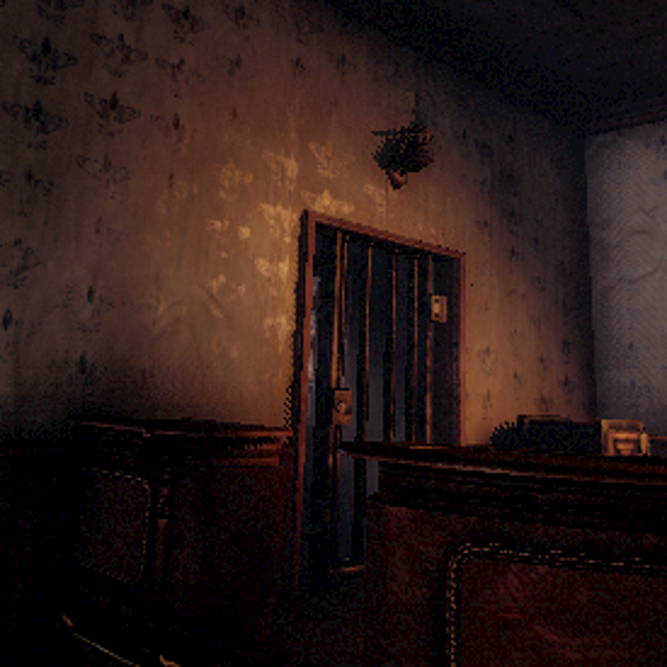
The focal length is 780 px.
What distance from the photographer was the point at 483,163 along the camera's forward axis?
20.6 feet

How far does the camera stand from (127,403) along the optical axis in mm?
3908

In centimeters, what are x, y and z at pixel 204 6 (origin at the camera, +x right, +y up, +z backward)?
(-75, 193, -426)

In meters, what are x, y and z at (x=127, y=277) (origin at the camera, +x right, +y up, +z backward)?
(-1.05, 0.30, -3.90)

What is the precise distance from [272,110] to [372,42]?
47.1 inches

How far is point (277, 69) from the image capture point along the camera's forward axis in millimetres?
4670

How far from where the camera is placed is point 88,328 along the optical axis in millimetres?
3749

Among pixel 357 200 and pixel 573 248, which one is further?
pixel 573 248

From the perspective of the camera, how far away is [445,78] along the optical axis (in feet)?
19.6

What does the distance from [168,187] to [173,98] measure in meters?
0.51

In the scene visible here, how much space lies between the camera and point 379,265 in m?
8.34

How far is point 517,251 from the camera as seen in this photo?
659 centimetres

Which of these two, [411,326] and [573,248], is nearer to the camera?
[411,326]

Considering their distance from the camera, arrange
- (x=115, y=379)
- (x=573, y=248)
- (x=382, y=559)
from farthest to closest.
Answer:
(x=573, y=248) → (x=115, y=379) → (x=382, y=559)

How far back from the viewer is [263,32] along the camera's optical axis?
181 inches

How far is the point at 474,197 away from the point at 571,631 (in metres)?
4.39

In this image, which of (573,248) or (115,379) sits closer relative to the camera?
(115,379)

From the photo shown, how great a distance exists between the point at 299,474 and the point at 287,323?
2.80ft

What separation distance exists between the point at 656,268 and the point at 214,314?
14.7ft

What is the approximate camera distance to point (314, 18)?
4.92 metres

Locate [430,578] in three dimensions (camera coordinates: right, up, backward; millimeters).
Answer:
(264, -664, -2376)

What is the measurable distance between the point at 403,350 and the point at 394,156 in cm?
345

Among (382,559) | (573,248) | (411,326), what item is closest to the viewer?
(382,559)
